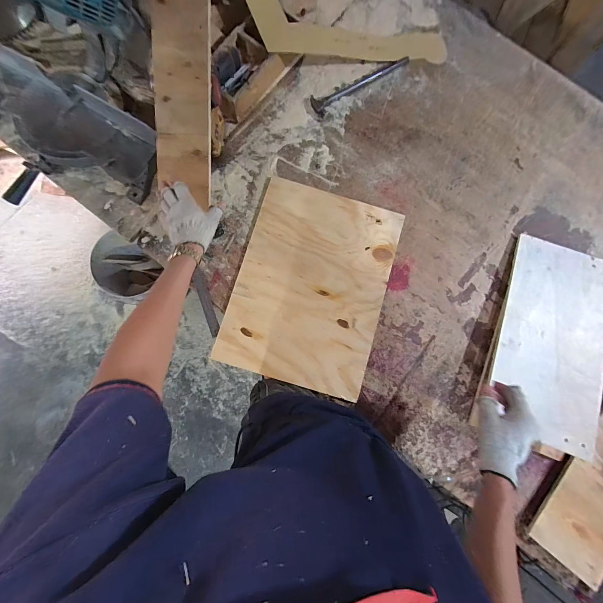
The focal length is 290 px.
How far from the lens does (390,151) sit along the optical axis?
73.8cm

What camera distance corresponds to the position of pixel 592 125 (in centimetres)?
77.6

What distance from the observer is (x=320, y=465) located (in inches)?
13.26

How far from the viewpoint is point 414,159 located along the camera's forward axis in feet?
2.426

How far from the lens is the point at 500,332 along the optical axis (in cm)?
64.6

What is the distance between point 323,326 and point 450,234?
394mm

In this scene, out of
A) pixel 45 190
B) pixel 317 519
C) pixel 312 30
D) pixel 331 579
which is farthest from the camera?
pixel 45 190

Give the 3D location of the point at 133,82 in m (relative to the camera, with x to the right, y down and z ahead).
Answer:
(-0.398, -0.520, 0.688)

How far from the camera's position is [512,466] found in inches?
17.33

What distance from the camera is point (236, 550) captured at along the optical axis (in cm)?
18.8

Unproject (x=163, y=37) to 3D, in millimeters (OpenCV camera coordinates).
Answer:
(-271, -520, 570)

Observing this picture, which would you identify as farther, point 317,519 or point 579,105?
point 579,105

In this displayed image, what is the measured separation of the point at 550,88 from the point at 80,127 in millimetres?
1195

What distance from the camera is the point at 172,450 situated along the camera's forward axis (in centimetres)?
128.7

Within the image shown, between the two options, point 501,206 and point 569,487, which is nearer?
point 569,487

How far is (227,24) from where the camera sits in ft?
2.358

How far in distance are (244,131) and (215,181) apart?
151mm

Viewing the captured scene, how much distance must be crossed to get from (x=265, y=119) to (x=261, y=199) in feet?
0.705

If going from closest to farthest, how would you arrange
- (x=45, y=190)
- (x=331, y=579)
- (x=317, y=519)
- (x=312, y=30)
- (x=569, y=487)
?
(x=331, y=579) < (x=317, y=519) < (x=569, y=487) < (x=312, y=30) < (x=45, y=190)

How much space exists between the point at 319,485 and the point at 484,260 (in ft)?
2.171

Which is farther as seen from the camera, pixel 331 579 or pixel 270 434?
pixel 270 434

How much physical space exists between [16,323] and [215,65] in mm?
1394

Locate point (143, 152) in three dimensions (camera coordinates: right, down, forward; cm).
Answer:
(-35.0, -33.1, 64.4)
